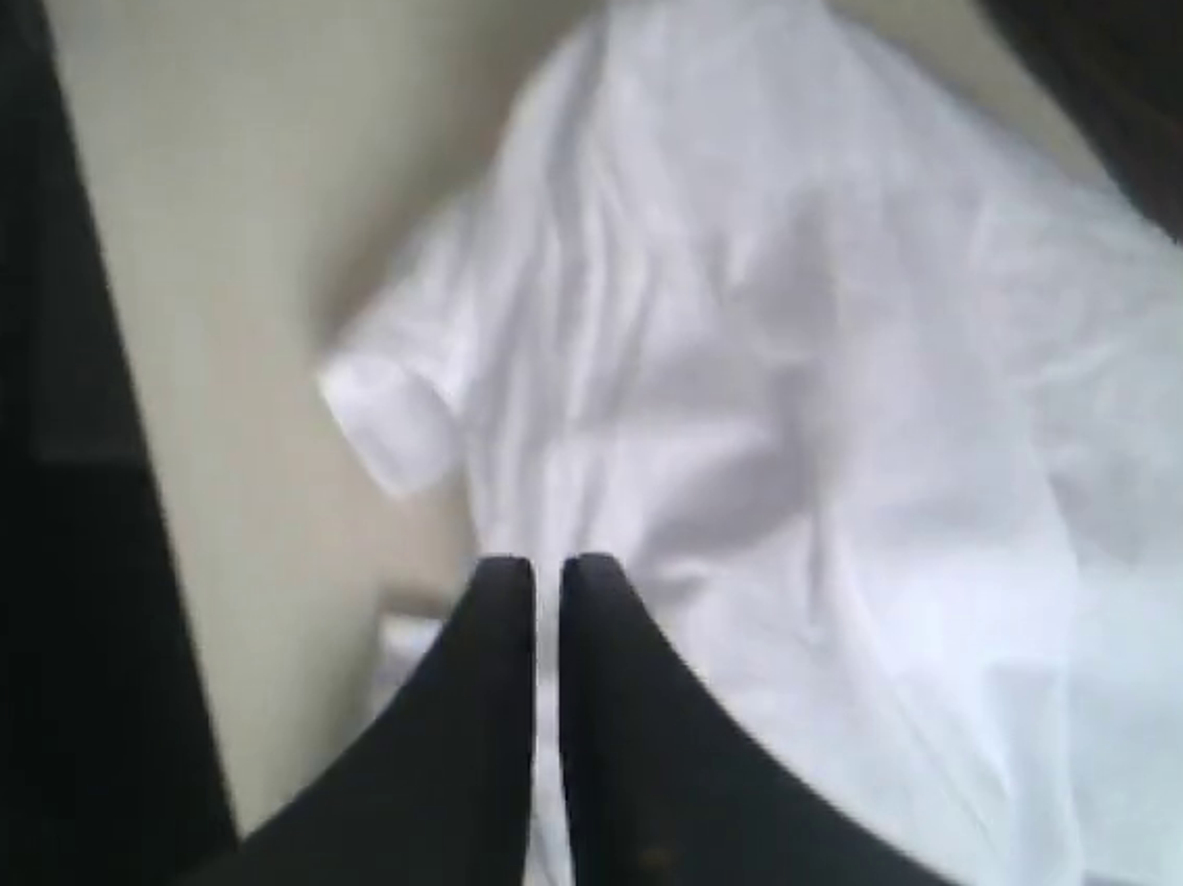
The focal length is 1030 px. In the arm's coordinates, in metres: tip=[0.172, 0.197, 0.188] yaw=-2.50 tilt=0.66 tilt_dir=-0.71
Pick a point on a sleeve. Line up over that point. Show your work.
Sleeve: at (397, 380)
Spot straight below the gripper: (634, 649)
Offset right in the image ≈ -0.074 m
Offset up in the image ≈ 0.081 m
Image right, in the arm's axes = (cos(yaw), sin(yaw)) = (cos(-2.50), sin(-2.50)) = (-0.801, -0.598)
Image up, in the arm's axes = (-sin(yaw), cos(yaw)) = (0.598, -0.801)
Move = offset right * image right + offset up * image up = -0.074 * (-0.801, -0.598) + 0.081 * (0.598, -0.801) = (0.108, -0.021) m
New position = tip + move = (0.172, 0.197) + (0.108, -0.021) = (0.280, 0.176) m
Distance to move = sqrt(0.108^2 + (-0.021)^2) = 0.110 m
Already lined up (within 0.02 m)? 0.110 >= 0.02, so no
